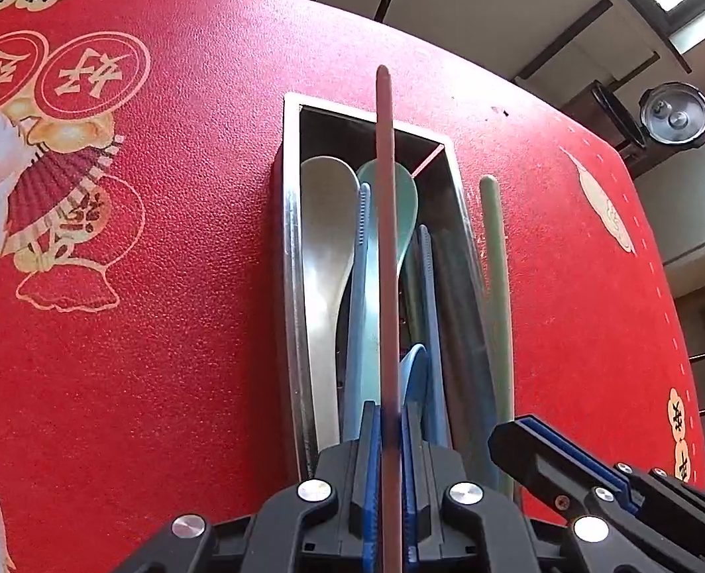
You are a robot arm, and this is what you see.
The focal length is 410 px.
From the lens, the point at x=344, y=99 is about 0.253 meters away.
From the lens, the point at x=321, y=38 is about 0.270 meters away.
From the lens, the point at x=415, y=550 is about 0.065 meters away.
